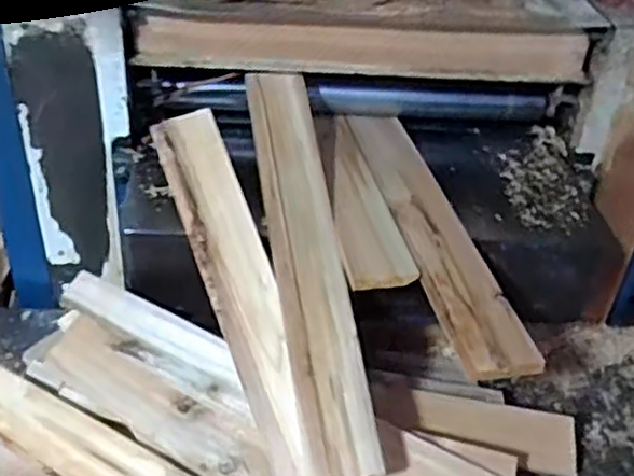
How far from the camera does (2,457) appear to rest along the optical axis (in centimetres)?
75.4

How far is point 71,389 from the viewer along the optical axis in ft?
2.527

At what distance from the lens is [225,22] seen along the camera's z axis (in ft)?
2.766

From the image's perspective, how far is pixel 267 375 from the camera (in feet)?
2.333

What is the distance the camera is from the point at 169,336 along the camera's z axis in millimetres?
764

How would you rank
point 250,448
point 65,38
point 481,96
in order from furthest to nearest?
point 481,96
point 65,38
point 250,448

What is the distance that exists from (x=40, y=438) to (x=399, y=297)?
16.00 inches

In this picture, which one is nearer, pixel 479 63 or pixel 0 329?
pixel 479 63

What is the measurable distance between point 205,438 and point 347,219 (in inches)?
10.57

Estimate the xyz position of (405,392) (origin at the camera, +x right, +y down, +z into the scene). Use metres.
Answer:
(0.102, 0.177, 0.844)

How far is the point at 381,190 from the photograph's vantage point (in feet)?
2.738

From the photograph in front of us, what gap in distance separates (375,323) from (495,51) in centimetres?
39.6

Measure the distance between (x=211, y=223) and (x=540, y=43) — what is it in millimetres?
428

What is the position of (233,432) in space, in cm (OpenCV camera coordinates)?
(-8.3, 19.2, 72.8)

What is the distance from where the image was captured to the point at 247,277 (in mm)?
744

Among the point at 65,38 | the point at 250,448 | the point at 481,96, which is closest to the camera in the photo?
the point at 250,448

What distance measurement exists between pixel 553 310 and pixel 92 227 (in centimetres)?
58.4

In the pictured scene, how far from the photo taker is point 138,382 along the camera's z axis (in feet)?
2.443

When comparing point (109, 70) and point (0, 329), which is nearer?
point (109, 70)

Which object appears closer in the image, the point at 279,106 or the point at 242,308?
the point at 242,308

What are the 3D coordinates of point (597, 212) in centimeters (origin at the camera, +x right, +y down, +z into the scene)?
(36.0, -3.2, 95.1)

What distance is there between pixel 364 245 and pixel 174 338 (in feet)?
0.720

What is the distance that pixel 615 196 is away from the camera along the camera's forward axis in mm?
945
